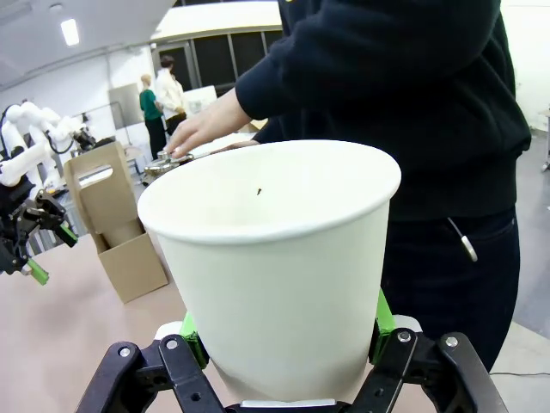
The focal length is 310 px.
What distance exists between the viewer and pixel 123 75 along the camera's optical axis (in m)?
5.26

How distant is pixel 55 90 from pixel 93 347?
6.30 m

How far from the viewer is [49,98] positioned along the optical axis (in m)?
4.55

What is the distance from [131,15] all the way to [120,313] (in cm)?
456.4

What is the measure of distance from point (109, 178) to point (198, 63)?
6371 mm

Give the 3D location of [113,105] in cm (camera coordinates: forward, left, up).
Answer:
(524.6, 312.7, 209.0)

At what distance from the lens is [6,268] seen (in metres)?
0.30

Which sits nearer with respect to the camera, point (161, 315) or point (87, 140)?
point (161, 315)

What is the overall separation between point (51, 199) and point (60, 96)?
606.3 cm

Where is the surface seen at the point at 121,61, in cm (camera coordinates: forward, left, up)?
(515.9, 302.7, 300.1)

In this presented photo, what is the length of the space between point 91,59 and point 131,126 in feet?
5.37

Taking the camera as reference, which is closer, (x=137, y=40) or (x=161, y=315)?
(x=161, y=315)

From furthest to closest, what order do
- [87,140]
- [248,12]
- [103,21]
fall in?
[248,12]
[103,21]
[87,140]

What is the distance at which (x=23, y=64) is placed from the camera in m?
3.48

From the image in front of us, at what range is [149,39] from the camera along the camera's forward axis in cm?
515.9

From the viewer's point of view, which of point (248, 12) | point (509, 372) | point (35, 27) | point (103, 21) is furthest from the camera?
point (248, 12)

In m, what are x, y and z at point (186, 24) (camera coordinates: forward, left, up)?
(5.330, 1.790, 3.801)

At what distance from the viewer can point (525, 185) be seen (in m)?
2.51

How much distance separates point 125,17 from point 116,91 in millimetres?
2047

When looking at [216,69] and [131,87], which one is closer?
[131,87]

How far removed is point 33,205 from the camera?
1.239ft

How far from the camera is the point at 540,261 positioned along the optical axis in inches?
57.37

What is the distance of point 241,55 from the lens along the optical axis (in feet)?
20.63
